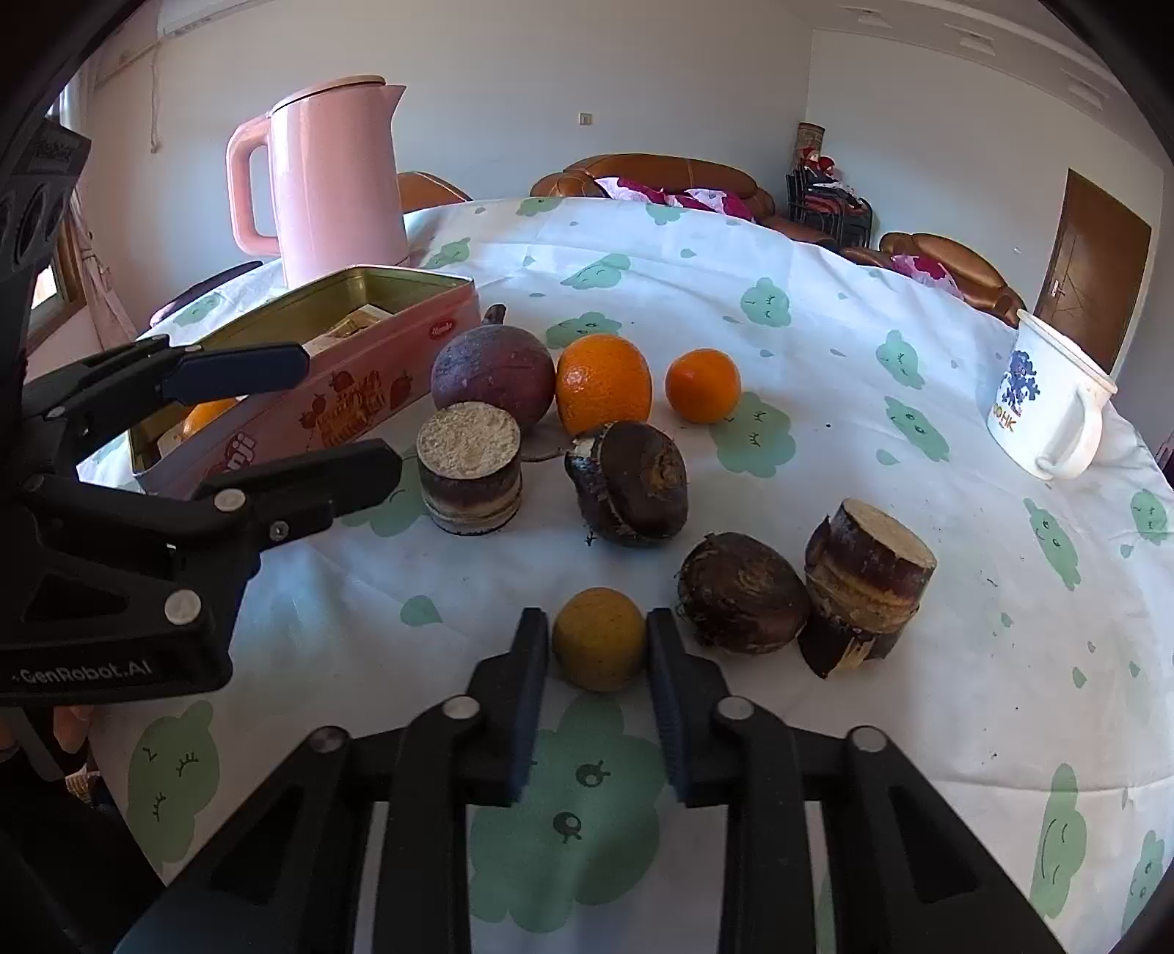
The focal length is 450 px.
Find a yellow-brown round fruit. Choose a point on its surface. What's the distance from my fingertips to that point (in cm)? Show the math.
Where the fingertips would meet: at (596, 629), depth ≈ 12.9 cm
Yellow-brown round fruit: at (596, 643), depth ≈ 10.6 cm
Forward = object depth - fingertip depth = 10.6 - 12.9 = -2.3 cm
Right of the fingertips ≈ 0.0 cm
Down from the fingertips ≈ -0.3 cm
Total distance = √(forward² + right² + down²) = √((-2.3)² + 0.0² + (-0.3)²) = 2.3 cm
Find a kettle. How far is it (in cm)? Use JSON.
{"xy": [336, 213], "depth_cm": 30.0}
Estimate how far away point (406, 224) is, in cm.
43.4
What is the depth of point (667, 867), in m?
0.081
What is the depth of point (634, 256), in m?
0.357
